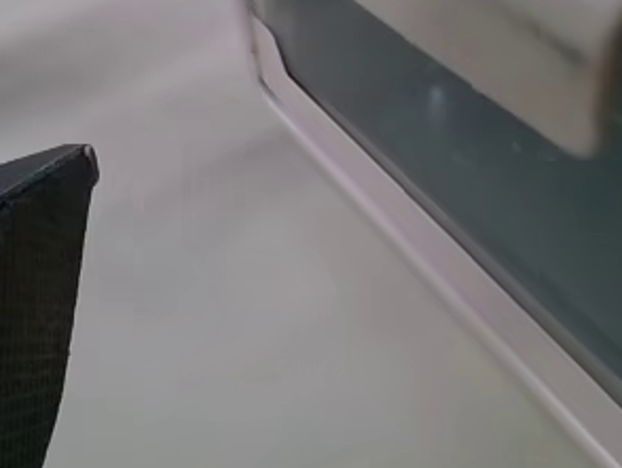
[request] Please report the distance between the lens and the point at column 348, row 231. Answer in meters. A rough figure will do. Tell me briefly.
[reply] Depth: 0.28 m.
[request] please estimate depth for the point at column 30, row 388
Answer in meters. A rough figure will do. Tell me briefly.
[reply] Somewhere near 0.08 m.
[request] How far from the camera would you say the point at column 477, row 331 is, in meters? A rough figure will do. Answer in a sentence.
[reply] The point at column 477, row 331 sits about 0.25 m away.
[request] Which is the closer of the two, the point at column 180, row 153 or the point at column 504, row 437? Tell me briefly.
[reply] The point at column 504, row 437, it seems.
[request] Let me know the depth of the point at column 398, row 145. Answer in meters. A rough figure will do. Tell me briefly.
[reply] Close to 0.25 m.
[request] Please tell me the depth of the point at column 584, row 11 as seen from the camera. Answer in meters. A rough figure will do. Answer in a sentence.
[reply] I'd say 0.09 m.
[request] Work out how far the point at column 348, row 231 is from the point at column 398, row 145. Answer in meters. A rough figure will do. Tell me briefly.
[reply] Roughly 0.04 m.
